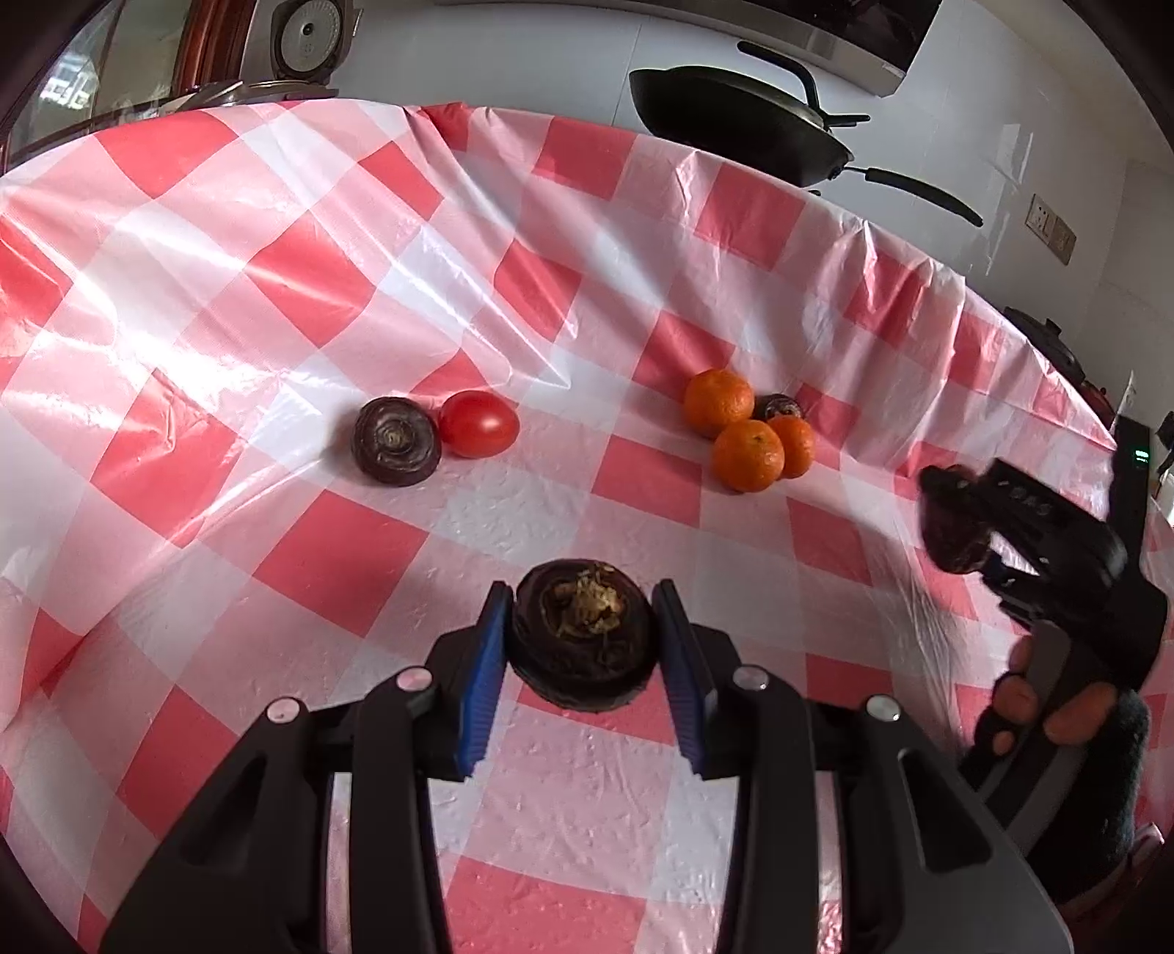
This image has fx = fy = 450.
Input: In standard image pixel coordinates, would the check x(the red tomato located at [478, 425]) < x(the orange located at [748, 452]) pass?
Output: Yes.
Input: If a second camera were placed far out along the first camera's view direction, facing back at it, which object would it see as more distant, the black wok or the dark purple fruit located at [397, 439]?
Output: The dark purple fruit.
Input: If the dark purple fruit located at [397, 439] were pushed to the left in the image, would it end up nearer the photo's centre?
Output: No.
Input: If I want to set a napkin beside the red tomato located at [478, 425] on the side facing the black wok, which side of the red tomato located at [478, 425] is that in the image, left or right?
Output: Right.
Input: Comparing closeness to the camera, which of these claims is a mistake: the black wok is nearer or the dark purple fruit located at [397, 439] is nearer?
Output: The black wok is nearer.
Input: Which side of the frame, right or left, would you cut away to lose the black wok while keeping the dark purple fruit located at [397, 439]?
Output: Right.
